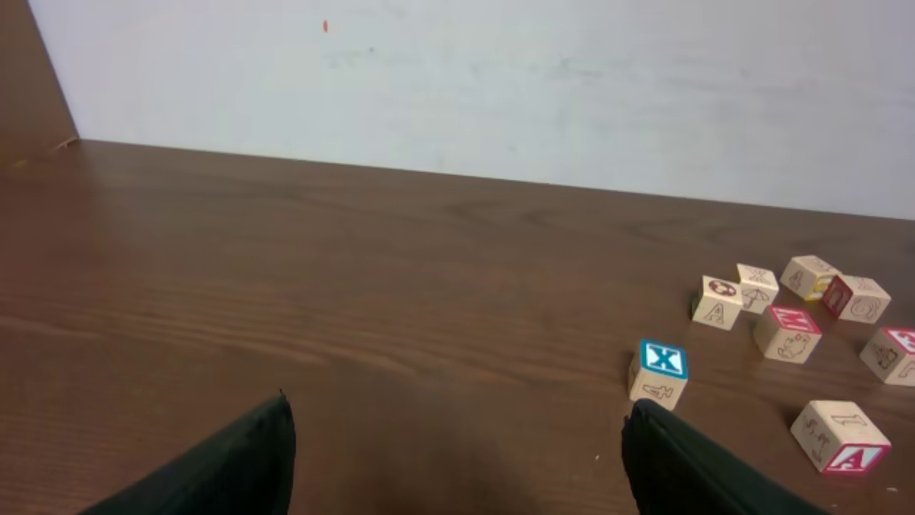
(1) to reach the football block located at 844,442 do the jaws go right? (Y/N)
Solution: Y.
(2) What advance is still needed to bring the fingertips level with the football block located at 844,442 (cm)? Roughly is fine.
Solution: 12
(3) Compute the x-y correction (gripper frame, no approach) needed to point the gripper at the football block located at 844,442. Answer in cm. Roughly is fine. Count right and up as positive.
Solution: (22, -13)
